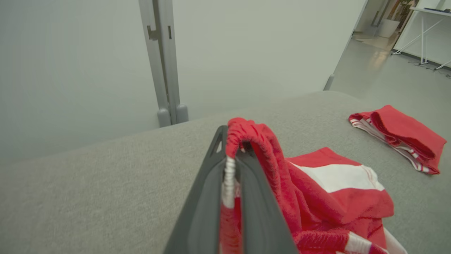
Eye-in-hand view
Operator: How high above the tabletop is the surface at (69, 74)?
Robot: 46 millimeters
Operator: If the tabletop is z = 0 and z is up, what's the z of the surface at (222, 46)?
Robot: 86 millimeters
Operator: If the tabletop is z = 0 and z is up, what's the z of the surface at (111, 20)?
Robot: 166 millimeters
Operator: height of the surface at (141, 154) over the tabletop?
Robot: 0 millimeters
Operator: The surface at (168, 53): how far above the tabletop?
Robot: 74 millimeters
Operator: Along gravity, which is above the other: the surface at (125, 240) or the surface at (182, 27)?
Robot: The surface at (182, 27)
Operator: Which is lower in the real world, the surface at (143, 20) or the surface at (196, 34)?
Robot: The surface at (196, 34)
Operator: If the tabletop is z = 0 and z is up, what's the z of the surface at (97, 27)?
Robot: 152 millimeters
